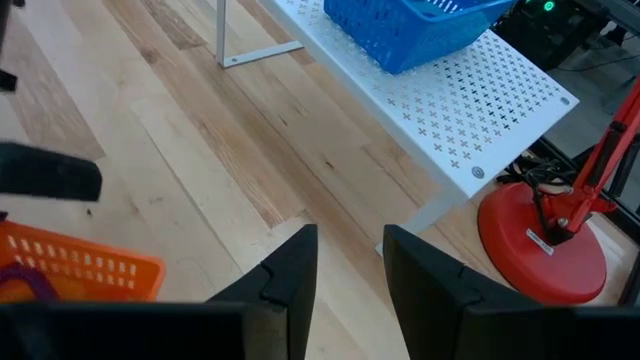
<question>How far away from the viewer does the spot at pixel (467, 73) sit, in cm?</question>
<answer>29.2 cm</answer>
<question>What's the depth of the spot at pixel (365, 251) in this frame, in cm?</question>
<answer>32.6 cm</answer>
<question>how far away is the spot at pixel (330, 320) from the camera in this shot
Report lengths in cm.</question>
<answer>28.1 cm</answer>
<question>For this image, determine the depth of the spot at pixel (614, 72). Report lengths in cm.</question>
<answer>261.1 cm</answer>
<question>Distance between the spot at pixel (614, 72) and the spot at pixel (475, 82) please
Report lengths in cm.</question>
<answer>332.1 cm</answer>
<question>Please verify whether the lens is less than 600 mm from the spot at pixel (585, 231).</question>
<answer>yes</answer>
